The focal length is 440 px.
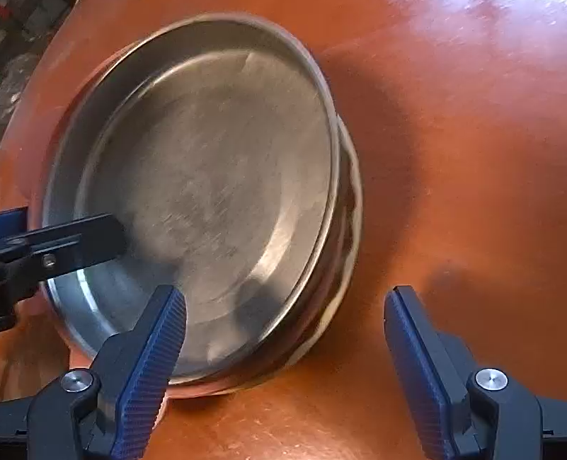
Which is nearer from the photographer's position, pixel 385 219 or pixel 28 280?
pixel 28 280

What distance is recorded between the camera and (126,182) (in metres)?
0.183

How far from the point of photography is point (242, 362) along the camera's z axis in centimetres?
13.1

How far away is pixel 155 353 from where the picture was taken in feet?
0.306

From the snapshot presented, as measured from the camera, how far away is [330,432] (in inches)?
5.65

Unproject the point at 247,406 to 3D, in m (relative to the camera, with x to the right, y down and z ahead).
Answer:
(-0.014, 0.068, 0.158)

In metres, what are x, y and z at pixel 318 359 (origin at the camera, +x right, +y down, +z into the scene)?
(0.012, 0.048, 0.154)

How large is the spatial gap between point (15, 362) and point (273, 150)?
0.197m

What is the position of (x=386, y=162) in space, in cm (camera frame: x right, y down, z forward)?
(4.2, -2.7, 17.0)

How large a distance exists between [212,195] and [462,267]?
98 millimetres

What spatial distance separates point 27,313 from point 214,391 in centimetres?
15.2

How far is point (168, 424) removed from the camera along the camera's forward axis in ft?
0.549

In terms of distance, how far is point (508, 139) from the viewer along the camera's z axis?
153mm

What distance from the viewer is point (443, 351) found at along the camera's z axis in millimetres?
87

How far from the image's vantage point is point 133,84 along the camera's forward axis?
0.592 ft

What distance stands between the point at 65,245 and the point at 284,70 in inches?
4.19

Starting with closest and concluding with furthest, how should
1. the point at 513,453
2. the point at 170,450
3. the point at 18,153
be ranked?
the point at 513,453, the point at 170,450, the point at 18,153

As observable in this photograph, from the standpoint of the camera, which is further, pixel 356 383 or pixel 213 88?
pixel 213 88

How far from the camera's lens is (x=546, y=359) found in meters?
0.123

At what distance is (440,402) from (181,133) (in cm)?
14.5

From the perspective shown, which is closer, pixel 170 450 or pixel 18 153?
pixel 170 450

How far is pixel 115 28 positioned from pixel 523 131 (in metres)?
0.287

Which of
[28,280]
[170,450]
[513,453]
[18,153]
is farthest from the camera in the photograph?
[18,153]
